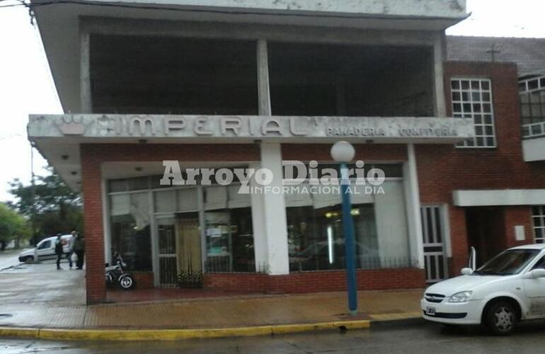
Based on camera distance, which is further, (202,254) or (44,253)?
(44,253)

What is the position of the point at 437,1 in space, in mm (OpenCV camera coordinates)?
(4233, -4505, 14758)

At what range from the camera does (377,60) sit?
17.4 m

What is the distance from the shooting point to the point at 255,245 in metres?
14.8

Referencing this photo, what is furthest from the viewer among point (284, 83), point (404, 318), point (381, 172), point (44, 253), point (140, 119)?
point (44, 253)

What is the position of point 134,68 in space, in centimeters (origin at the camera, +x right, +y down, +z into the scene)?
(-415, -327, 1736)

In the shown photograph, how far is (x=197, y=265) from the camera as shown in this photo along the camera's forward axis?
15.9 m

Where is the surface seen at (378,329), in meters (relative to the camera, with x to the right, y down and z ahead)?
(1.96, 2.82, 10.66)

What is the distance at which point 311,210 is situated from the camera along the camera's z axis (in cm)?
1520

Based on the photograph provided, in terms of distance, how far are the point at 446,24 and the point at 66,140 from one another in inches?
394

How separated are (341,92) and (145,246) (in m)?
7.99

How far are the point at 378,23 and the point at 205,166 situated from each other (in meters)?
5.80

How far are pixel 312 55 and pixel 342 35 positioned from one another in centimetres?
167

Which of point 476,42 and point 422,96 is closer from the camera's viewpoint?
point 422,96

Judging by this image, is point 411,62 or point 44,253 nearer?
point 411,62

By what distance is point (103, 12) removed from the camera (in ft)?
43.9

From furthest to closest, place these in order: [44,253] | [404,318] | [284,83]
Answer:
[44,253] > [284,83] > [404,318]

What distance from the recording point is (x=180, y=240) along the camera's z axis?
1619 cm

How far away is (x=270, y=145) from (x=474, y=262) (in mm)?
5987

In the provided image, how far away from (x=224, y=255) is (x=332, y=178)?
354cm

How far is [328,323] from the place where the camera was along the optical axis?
10648 mm

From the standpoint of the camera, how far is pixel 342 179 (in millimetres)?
11336

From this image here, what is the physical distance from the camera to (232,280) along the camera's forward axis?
49.2ft
